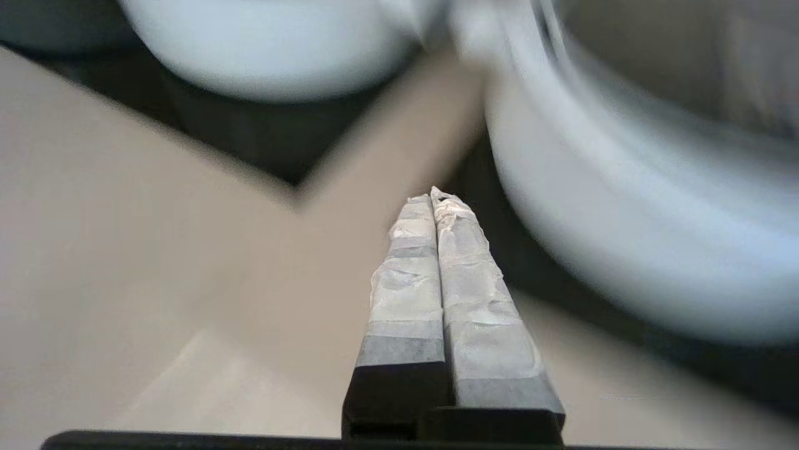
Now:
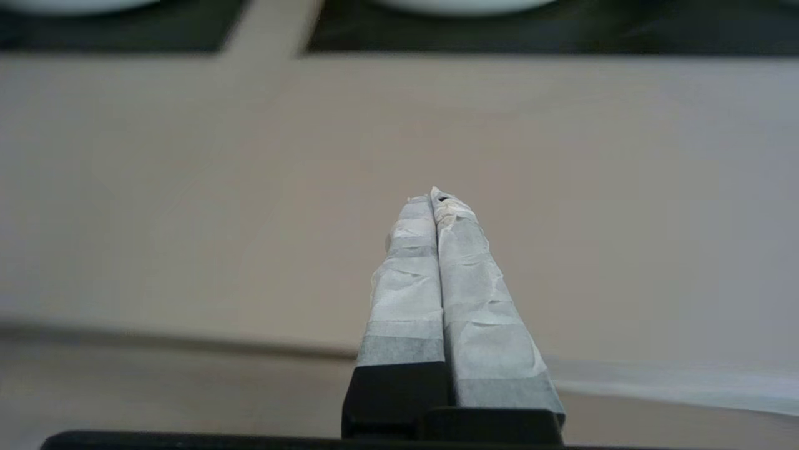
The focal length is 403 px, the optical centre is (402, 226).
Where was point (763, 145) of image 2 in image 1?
out of view
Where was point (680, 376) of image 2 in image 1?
out of view
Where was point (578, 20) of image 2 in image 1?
[778, 344]
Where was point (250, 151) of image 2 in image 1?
[282, 369]
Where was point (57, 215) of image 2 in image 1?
[58, 361]
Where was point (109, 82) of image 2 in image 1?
[187, 184]
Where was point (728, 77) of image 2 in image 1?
out of view
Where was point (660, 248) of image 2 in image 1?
out of view
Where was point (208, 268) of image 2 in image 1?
out of view
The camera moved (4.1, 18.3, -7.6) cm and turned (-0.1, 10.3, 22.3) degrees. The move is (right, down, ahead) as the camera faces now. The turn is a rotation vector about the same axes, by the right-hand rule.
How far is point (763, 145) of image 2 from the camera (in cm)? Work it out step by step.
Same point in image 1: out of view, so can't triangulate
Depth: about 29.1 cm
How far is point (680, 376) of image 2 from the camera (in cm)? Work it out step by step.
Same point in image 1: out of view, so can't triangulate
Depth: about 21.5 cm
